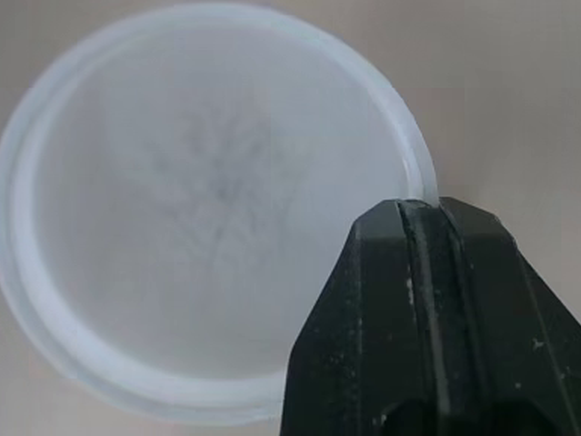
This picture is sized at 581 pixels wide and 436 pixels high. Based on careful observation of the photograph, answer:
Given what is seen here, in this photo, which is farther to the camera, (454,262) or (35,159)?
(35,159)

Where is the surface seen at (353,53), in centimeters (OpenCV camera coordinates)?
(1.1, -2.9, 10.2)

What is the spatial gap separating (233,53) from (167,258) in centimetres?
3.9

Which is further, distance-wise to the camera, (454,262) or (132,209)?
(132,209)

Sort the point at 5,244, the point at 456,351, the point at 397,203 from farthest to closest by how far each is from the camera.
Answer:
1. the point at 5,244
2. the point at 397,203
3. the point at 456,351

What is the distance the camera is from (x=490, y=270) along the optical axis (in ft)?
0.217

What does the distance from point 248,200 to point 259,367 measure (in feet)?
0.100

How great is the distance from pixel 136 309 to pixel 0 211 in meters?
0.029

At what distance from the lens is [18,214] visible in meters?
0.109

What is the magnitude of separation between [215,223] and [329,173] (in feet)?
0.076

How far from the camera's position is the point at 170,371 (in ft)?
0.363

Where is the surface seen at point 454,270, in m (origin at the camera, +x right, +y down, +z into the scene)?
(0.019, 0.006, 0.068)

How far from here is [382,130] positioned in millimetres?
103

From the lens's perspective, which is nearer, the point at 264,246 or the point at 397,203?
the point at 397,203

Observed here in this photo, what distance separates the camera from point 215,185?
0.112 meters

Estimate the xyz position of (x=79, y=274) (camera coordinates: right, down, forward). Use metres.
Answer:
(-0.036, 0.010, 0.109)

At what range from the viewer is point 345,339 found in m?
0.063

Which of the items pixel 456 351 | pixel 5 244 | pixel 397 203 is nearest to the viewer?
pixel 456 351

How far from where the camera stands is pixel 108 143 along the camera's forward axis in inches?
4.28

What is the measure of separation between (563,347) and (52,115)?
91 millimetres

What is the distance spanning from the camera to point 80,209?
11.0 centimetres

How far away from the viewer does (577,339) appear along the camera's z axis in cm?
6.0
